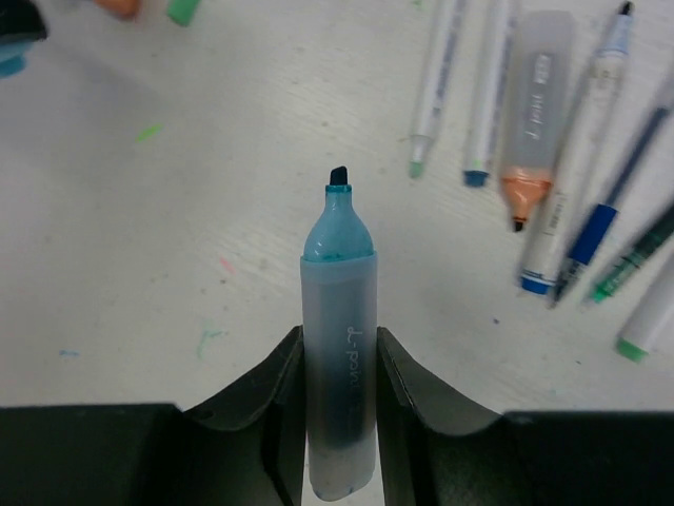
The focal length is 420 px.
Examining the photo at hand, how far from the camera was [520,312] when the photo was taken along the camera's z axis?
0.700ft

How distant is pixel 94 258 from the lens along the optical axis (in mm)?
273

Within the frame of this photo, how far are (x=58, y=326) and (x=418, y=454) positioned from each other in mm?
306

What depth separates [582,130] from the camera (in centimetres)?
18.8

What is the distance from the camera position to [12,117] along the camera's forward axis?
0.915 feet

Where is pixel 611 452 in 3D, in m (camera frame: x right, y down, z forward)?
(0.021, 0.015, 0.032)

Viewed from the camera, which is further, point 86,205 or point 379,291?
point 86,205

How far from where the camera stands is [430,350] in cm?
22.6

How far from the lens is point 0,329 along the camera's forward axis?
29.8cm

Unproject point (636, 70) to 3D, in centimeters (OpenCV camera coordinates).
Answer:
(13.7, -8.9, 19.3)

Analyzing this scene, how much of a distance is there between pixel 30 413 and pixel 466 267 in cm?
20.4

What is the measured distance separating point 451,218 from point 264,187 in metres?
0.11

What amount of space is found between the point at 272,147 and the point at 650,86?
191mm

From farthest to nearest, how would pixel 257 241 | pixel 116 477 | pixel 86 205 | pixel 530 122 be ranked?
pixel 86 205
pixel 257 241
pixel 530 122
pixel 116 477

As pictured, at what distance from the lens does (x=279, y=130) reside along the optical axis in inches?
9.28

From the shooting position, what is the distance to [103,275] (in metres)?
0.27

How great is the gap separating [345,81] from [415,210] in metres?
0.08

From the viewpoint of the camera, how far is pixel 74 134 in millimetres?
268

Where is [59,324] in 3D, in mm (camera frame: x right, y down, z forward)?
(-199, 45, 284)

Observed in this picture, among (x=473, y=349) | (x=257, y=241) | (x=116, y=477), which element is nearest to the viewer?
(x=116, y=477)

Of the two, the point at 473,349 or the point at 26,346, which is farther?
the point at 26,346

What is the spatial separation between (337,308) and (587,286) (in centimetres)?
14.6

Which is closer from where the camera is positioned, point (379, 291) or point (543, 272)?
point (543, 272)
